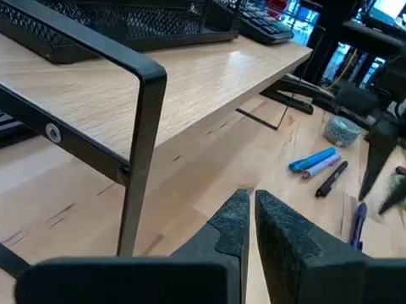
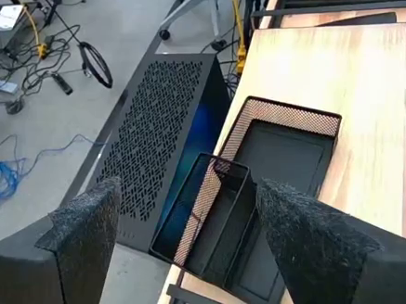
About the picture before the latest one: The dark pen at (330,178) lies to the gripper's right.
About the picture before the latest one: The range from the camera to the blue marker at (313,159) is 426 mm.
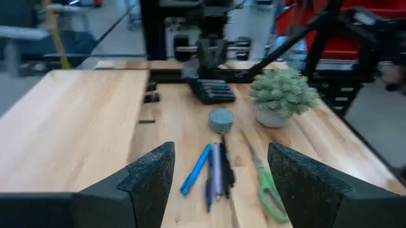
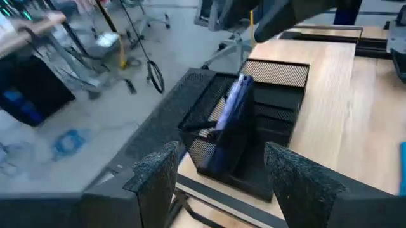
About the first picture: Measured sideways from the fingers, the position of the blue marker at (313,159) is 120 mm right.
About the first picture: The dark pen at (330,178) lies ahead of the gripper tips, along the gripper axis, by 270 mm.
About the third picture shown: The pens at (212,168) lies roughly 330 mm from the fingertips.
